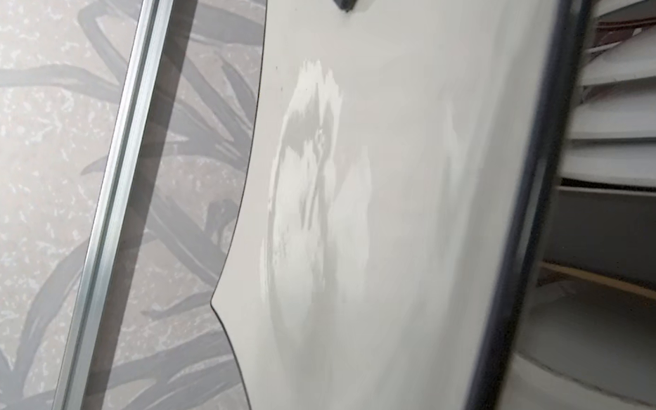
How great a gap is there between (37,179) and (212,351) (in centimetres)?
26.6

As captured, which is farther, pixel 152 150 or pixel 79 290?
pixel 152 150

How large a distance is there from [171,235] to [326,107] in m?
0.374

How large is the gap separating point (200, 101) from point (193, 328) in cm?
23.8

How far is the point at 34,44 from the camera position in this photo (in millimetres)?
422

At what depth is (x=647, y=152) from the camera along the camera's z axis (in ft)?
0.682

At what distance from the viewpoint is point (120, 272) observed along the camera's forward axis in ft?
1.592

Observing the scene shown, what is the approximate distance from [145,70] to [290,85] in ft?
0.906

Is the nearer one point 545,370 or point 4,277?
point 545,370

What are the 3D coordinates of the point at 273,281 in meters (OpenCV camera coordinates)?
(-0.026, 0.032, 0.218)

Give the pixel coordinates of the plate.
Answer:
(400, 201)

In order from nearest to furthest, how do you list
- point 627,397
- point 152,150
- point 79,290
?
point 627,397 < point 79,290 < point 152,150

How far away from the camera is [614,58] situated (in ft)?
0.776

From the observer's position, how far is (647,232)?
0.186 m

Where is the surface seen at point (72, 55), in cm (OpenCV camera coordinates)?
(-26.3, -14.5, 43.7)

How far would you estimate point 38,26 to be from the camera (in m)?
0.421

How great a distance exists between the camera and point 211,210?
1.681 feet

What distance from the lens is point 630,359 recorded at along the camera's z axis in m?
0.197
